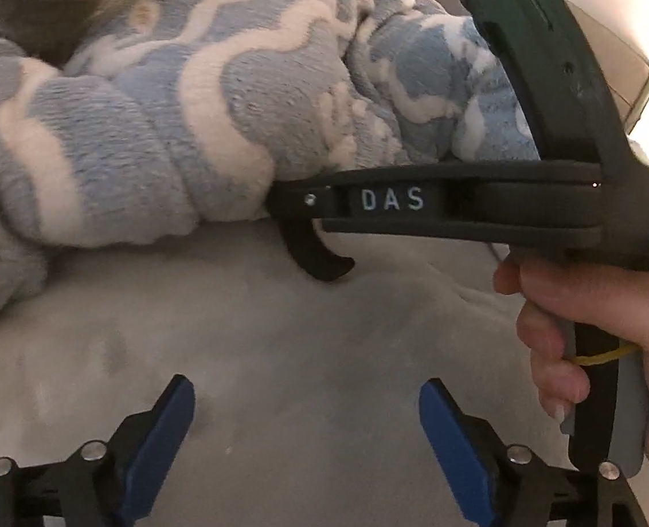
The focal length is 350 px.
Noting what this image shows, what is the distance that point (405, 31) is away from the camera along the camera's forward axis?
0.241m

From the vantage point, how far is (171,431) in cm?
8.6

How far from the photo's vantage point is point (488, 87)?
208 mm

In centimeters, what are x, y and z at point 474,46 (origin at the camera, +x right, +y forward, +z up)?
(10.5, 19.3, 15.1)

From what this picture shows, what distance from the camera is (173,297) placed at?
0.146 meters

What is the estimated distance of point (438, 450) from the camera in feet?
0.313

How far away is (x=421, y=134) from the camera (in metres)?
0.266

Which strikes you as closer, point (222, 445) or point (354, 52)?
point (222, 445)

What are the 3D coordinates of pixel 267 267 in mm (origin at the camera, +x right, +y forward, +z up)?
(-29, 177, -2)

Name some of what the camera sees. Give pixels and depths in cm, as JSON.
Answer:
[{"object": "curved hook", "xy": [320, 258], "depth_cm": 18.7}]

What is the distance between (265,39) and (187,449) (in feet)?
0.589

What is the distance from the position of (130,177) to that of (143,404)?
83mm

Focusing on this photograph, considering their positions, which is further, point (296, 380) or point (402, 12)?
point (402, 12)

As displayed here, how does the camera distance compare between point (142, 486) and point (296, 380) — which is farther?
point (296, 380)

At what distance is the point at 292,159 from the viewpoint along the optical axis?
6.36 inches

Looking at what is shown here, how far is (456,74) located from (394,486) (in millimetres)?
256

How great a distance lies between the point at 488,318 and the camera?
20.5cm

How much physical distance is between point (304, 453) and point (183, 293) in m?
0.086
